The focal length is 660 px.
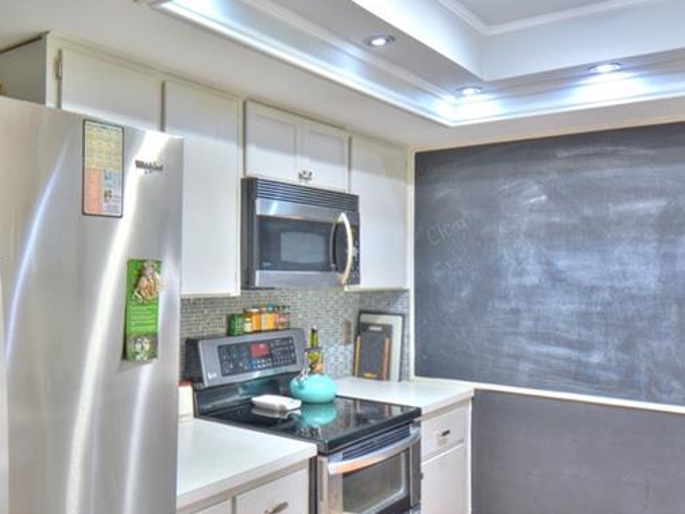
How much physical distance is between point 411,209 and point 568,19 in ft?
4.31

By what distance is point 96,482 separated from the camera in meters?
1.28

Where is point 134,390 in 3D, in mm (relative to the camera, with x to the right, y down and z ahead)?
(-458, 294, 1379)

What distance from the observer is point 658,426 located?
3.14m

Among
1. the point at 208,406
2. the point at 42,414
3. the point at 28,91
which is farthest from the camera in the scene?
the point at 208,406

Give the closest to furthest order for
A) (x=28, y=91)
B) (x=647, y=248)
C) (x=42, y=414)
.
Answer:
(x=42, y=414) < (x=28, y=91) < (x=647, y=248)

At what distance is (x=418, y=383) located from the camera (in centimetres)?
351

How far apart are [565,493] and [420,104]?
6.36ft

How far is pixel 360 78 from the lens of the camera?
2.44m

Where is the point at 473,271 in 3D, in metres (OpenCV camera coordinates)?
(0.65, 0.08, 3.53)

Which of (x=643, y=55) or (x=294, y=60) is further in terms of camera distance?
(x=643, y=55)

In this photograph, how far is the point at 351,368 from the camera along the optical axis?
3.62 metres

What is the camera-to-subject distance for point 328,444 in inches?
86.5

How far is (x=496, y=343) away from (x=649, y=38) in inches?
61.3

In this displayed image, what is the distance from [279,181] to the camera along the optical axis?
103 inches

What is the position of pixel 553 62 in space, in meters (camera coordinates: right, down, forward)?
(0.77, -0.72, 2.66)

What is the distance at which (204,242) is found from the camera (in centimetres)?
229

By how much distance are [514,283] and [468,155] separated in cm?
70

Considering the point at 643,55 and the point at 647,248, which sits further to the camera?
the point at 647,248

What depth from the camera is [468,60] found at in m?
2.64

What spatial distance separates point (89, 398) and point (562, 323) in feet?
8.44

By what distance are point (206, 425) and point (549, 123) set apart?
2016mm

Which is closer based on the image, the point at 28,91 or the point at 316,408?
the point at 28,91
